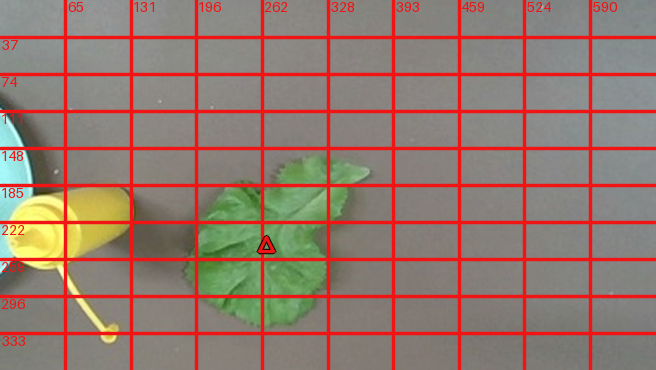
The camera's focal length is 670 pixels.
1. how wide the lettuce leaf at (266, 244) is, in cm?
9.9 centimeters
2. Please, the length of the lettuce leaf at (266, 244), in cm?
14.1 centimeters
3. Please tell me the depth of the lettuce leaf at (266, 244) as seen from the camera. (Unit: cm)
55.4 centimeters
